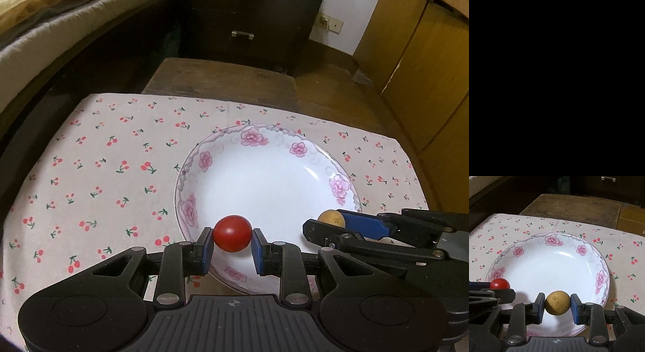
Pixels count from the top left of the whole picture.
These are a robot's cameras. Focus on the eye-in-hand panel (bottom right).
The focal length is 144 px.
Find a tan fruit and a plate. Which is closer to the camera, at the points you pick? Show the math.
Tan fruit: pixel (557, 302), depth ~ 13.1 cm
Plate: pixel (536, 243), depth ~ 26.0 cm
Compare the depths: 13.1 < 26.0
Closer: tan fruit
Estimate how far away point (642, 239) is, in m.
0.255
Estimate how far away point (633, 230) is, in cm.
67.8
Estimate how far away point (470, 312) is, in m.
0.082
